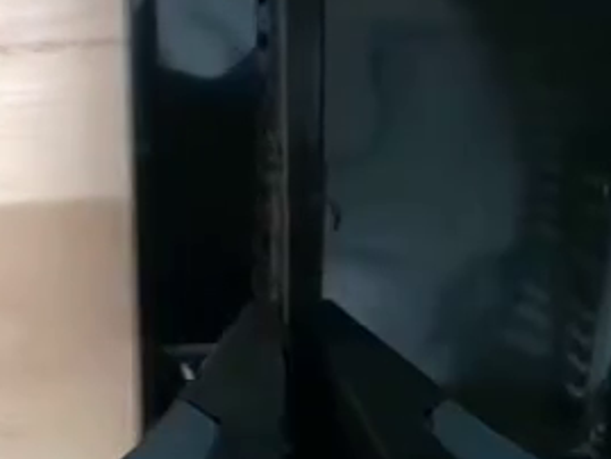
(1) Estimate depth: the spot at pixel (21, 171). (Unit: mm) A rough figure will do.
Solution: 210
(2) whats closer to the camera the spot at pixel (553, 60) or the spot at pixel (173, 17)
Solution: spot at pixel (173, 17)
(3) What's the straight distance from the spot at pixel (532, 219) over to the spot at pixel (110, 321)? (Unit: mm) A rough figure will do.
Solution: 140
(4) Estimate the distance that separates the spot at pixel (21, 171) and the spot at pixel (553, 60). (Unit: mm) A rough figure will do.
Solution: 163
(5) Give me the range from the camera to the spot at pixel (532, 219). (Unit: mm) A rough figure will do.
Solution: 249
